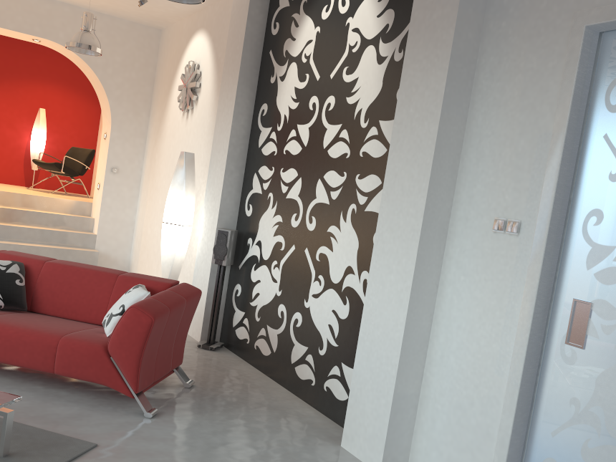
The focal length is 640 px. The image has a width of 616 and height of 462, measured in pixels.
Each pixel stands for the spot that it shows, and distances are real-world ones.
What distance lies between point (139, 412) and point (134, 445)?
20.6 inches

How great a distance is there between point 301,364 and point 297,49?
8.54 ft

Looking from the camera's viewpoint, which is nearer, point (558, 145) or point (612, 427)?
point (612, 427)

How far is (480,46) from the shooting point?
11.8 feet

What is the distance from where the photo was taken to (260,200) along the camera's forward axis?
5666 mm

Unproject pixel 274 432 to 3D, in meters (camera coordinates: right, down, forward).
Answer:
(-0.21, 1.27, 3.98)

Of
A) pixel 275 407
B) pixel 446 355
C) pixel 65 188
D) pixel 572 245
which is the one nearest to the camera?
pixel 572 245

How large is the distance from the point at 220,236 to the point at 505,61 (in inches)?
122

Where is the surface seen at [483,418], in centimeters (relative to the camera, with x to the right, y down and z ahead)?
(90, 97, 326)

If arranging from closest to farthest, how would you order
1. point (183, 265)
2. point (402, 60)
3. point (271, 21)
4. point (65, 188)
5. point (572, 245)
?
point (572, 245) < point (402, 60) < point (271, 21) < point (183, 265) < point (65, 188)

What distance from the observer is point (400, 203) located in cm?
371

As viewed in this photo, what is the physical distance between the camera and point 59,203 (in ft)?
28.8

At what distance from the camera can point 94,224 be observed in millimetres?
8756

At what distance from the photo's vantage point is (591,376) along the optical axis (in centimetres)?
289

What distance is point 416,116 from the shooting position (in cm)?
368

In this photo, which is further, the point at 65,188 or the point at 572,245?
the point at 65,188

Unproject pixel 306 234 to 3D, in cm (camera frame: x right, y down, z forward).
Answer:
(-1, 3, 494)

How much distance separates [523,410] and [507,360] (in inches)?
9.8

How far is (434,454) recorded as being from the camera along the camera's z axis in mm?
3528

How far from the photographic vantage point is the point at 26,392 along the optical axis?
3976mm

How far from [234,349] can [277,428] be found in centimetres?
180

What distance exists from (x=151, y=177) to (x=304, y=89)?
12.6 ft
